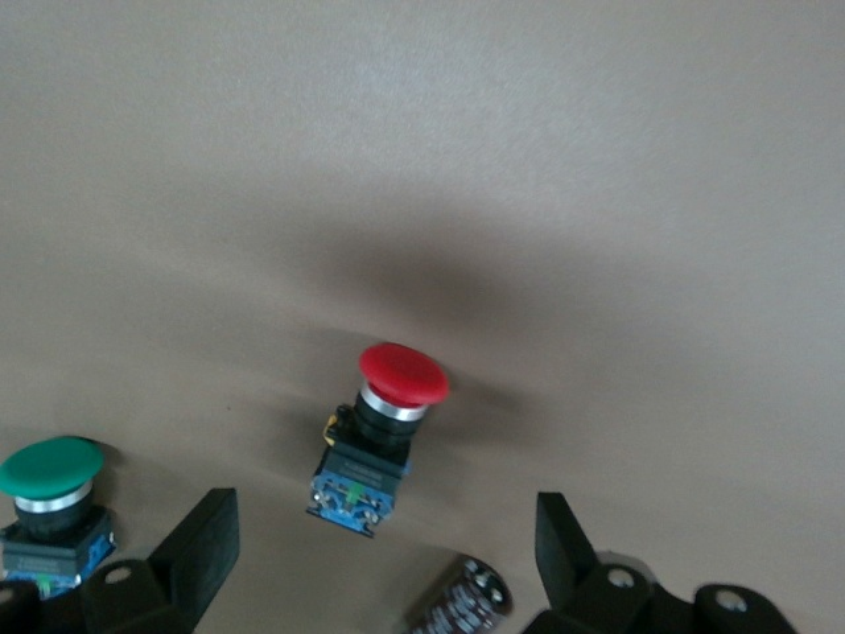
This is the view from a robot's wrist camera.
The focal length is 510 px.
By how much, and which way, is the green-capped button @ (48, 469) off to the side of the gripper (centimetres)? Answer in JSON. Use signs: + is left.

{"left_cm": 15.8}

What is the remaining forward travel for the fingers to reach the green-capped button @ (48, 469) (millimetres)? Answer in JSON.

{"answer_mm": 64}

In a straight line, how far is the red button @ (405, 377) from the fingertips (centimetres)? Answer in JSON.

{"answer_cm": 5.8}

